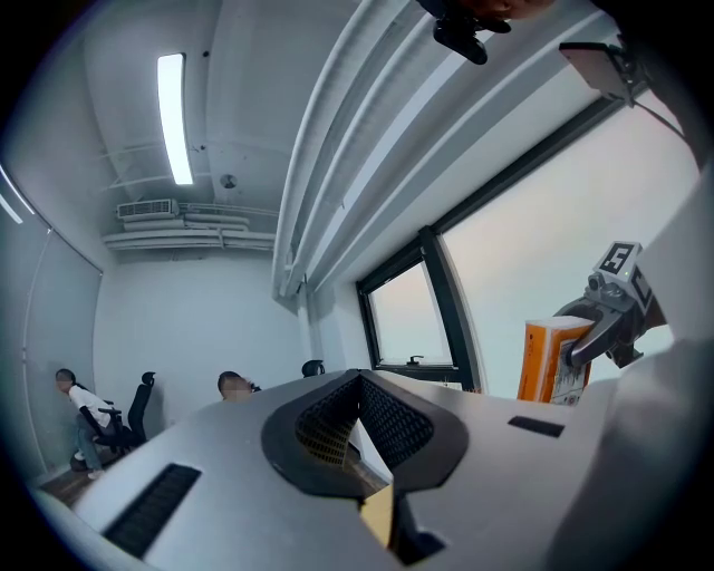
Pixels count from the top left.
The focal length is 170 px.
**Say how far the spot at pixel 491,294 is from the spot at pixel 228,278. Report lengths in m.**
~2.86 meters

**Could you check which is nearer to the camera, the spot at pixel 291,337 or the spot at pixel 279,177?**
The nearer one is the spot at pixel 279,177.

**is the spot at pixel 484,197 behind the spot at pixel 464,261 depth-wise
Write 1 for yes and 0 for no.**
0

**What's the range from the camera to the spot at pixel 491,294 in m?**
0.75 meters, roughly.

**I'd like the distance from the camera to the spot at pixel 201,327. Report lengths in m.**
Its depth is about 1.69 meters.

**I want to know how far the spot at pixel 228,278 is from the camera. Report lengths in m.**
About 2.06 meters.

